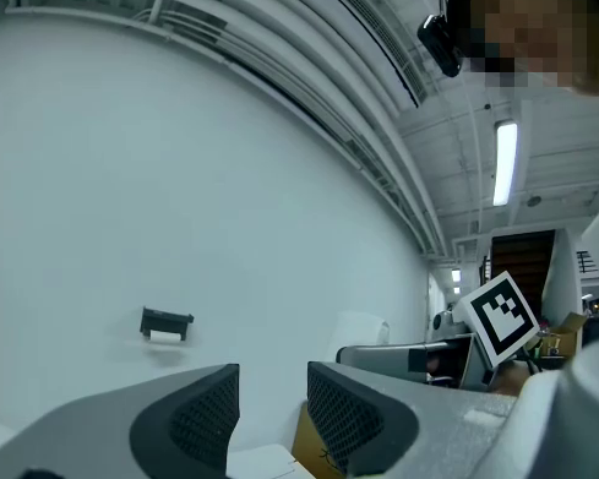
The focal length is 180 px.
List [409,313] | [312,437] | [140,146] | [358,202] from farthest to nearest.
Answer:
[409,313] > [358,202] > [312,437] > [140,146]

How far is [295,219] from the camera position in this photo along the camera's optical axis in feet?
3.816

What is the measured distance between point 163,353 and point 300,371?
2.556ft

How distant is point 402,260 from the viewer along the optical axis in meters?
2.587

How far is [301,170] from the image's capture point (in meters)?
1.323

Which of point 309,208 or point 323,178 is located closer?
point 309,208

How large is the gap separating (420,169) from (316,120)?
1530 mm

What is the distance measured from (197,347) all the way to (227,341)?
0.134 meters

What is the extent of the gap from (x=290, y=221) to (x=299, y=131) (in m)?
0.819

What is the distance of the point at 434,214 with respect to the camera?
7.600ft

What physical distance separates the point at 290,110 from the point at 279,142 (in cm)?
45.7

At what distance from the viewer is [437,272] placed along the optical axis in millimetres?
4796

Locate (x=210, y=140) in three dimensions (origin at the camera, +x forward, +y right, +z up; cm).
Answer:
(85.9, -44.9, 53.4)

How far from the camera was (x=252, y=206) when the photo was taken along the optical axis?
0.959 meters

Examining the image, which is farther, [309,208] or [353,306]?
[353,306]

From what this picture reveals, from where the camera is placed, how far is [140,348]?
45.2cm

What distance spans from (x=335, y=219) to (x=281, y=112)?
3.115 feet

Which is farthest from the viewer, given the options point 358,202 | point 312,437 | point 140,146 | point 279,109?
point 358,202

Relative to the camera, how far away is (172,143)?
71.2 centimetres

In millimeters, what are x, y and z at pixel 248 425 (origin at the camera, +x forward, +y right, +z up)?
(628, -238, -935)

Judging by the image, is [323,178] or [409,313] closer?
[323,178]

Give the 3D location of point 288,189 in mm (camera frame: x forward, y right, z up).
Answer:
(1180, -67, 323)

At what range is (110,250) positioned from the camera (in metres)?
0.468
